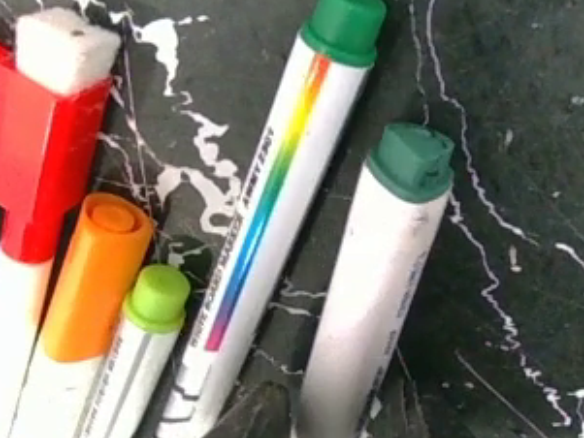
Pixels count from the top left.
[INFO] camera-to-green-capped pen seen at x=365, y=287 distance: 4.9 inches.
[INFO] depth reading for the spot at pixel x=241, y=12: 4.9 inches.
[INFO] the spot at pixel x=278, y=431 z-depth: 5.4 inches.
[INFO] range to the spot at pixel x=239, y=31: 5.0 inches.
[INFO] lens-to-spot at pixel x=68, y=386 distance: 6.1 inches.
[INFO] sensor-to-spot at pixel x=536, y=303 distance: 5.2 inches.
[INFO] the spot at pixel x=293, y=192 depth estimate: 5.0 inches.
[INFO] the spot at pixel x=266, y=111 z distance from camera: 5.1 inches.
